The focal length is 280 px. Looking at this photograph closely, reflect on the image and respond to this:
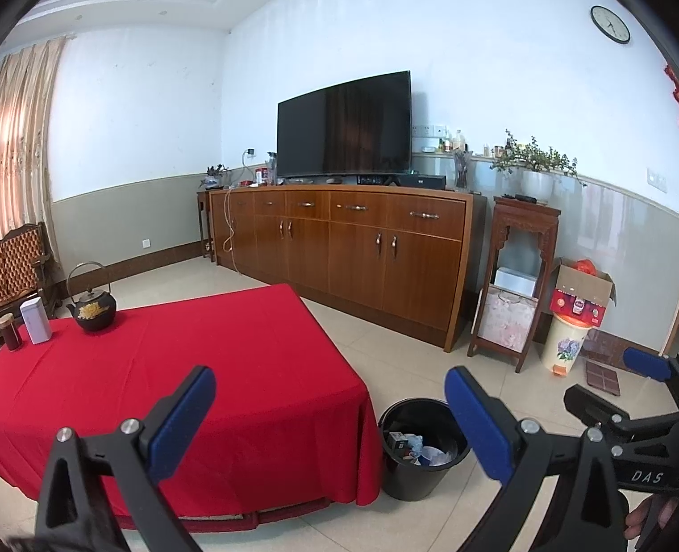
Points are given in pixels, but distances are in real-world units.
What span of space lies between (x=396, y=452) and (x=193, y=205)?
3.055 m

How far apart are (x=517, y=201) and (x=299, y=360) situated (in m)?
1.040

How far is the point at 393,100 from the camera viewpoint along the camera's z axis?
136.8cm

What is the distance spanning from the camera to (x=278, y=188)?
68.81 inches

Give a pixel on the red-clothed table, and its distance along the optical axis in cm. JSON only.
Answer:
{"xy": [166, 378], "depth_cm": 41.1}

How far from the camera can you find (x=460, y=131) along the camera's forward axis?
52.16 inches

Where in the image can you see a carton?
(578, 306)

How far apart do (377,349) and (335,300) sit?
0.483 meters

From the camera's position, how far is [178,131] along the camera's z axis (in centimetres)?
233.7

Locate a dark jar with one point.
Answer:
(10, 332)

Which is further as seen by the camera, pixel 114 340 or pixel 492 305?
pixel 492 305

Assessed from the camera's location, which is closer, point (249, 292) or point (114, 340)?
point (114, 340)

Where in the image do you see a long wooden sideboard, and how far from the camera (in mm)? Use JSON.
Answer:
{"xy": [349, 249], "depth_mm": 1517}

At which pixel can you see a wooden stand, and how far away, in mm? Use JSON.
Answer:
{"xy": [529, 213], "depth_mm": 910}

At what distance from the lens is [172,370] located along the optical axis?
43.6cm

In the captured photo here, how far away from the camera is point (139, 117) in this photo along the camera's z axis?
192.3cm

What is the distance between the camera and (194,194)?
268.2 cm

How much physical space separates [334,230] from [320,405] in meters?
1.242

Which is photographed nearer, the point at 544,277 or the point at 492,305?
the point at 544,277

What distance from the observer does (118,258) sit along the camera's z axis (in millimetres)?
2145

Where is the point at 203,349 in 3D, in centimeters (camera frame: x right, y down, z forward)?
(-28.7, 15.4, 51.2)

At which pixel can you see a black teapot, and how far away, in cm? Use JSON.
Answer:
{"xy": [92, 314], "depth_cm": 50.3}

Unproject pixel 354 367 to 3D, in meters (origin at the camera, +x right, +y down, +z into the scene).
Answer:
(0.070, 0.409, 1.170)
